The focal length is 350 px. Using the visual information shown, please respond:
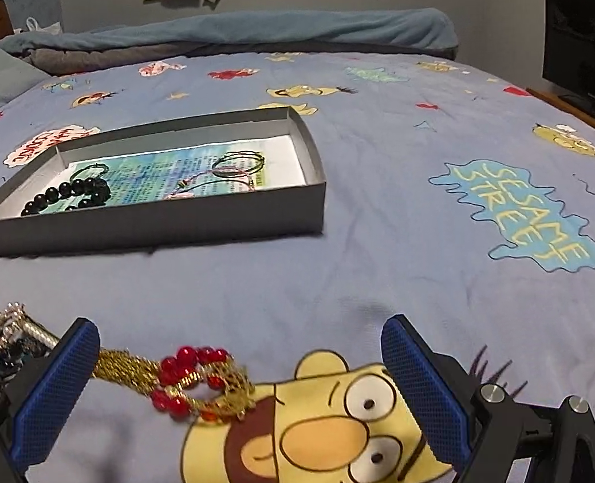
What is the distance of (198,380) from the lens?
143 mm

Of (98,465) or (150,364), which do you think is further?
(150,364)

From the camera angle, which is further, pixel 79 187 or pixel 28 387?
pixel 79 187

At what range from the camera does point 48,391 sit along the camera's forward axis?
0.065m

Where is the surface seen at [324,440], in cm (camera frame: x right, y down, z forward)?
(1.4, 8.1, 12.8)

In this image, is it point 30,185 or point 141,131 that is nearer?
point 30,185

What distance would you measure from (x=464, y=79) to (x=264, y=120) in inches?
24.75

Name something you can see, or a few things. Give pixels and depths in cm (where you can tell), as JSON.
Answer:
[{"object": "grey shallow box", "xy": [150, 233], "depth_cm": 21.7}, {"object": "black bead bracelet", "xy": [67, 194]}, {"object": "pink cord bracelet", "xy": [224, 176]}]

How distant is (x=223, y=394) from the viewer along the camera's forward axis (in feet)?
0.463

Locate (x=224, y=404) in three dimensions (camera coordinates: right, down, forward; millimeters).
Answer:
(-28, 70, 136)

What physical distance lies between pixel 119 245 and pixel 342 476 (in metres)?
0.197

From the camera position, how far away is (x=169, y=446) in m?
0.120

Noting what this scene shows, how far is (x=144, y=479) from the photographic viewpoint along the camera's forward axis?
0.352 ft

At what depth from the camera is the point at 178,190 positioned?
0.965 ft

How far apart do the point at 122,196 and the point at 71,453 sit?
0.767 feet

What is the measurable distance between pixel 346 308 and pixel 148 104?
0.571 m

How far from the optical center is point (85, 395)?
13.4 centimetres

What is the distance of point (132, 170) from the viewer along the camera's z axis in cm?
33.4
